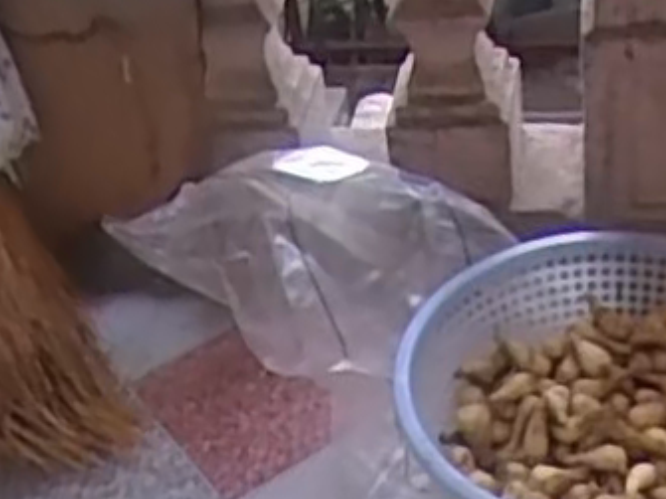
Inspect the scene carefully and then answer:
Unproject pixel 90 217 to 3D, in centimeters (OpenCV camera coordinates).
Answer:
(-23.2, -3.0, 120.8)

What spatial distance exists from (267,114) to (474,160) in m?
0.210

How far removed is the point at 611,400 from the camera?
101.6 cm

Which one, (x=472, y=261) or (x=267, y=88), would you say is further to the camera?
(x=267, y=88)

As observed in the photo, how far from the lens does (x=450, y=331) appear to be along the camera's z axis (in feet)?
3.423

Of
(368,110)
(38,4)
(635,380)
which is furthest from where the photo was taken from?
(368,110)

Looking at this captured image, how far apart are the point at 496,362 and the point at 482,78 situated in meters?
0.261

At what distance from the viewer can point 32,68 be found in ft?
3.705

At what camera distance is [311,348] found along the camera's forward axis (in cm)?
106.6

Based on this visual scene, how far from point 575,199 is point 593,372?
211 mm

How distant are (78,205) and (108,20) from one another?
0.588ft

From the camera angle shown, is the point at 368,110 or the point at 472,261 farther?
the point at 368,110

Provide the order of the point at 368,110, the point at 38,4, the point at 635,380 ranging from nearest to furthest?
the point at 635,380
the point at 38,4
the point at 368,110

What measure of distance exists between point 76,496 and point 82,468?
0.023 m

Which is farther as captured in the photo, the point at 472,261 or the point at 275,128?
the point at 275,128

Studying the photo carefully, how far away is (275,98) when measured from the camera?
3.964 ft

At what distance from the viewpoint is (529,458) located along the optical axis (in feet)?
3.320

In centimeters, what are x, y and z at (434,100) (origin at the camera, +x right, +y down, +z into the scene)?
(9.2, -13.5, 115.1)

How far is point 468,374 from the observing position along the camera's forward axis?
3.368 ft

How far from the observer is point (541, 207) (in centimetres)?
119.9

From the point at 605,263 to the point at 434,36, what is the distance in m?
0.247

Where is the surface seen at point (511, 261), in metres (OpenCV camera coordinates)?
(0.151, 0.010, 1.074)

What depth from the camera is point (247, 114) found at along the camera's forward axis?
1.211 metres
